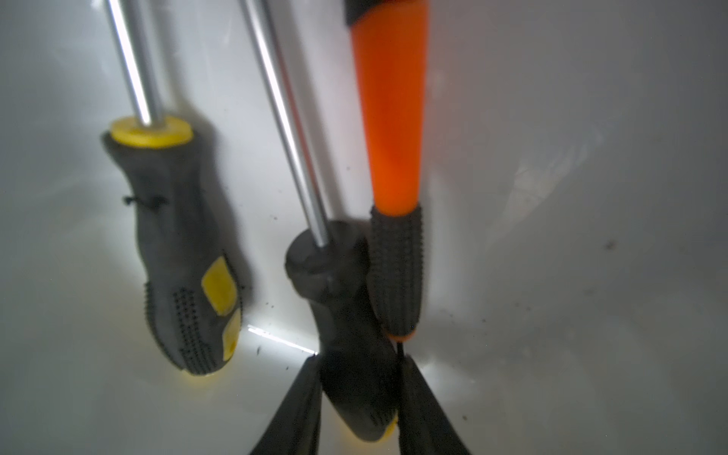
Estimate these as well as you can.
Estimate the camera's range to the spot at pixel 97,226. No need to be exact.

Roughly 9 centimeters

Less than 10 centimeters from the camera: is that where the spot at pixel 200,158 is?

Yes

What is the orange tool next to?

The orange tool is next to a dark-handled screwdriver.

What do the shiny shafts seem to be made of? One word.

Metal

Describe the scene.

Two screwdrivers with dark handles and yellow details lie on a pale, smooth, slightly dirty surface, along with an orange tool that has a textured black end. Dark gripper fingers reach in from the bottom, at the handle of the middle screwdriver.

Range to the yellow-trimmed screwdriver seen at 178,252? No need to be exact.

Roughly 7 centimeters

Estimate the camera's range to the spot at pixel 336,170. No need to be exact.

Roughly 7 centimeters

